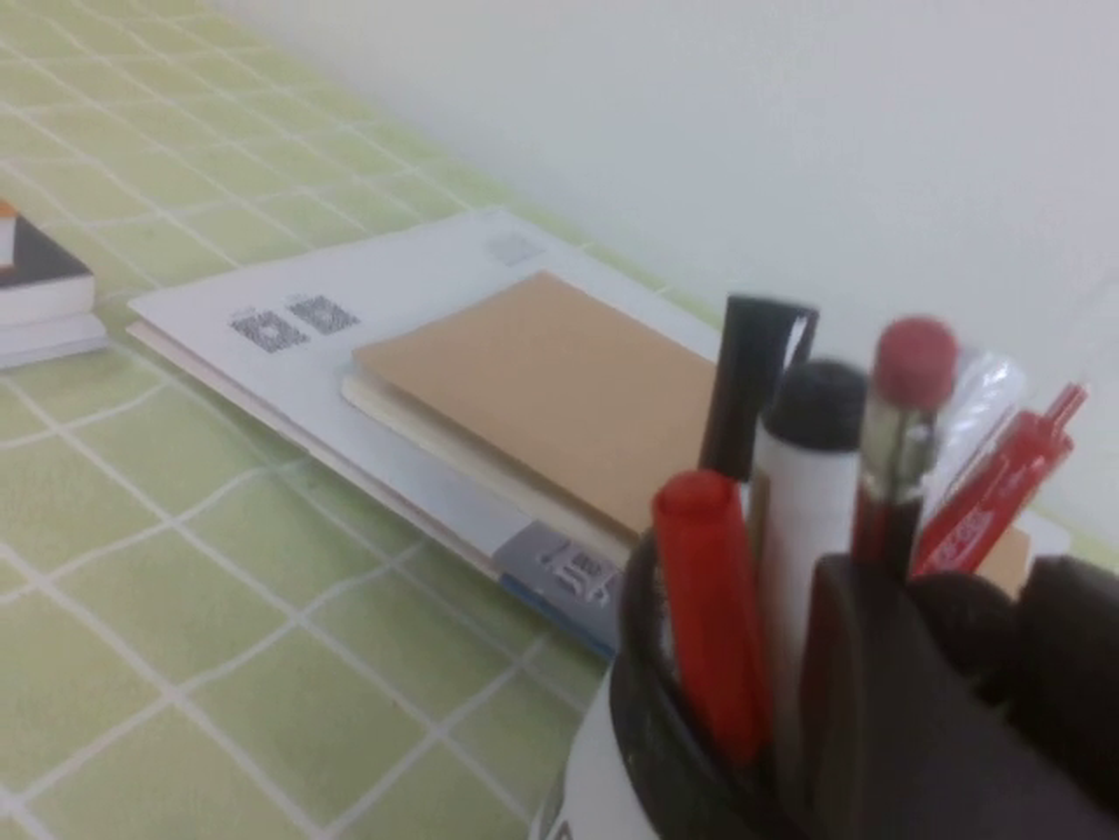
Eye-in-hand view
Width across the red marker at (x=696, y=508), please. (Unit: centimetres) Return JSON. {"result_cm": 1.2}
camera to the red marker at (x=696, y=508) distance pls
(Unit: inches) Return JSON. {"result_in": 5.7}
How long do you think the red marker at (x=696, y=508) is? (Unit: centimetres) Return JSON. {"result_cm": 4.0}
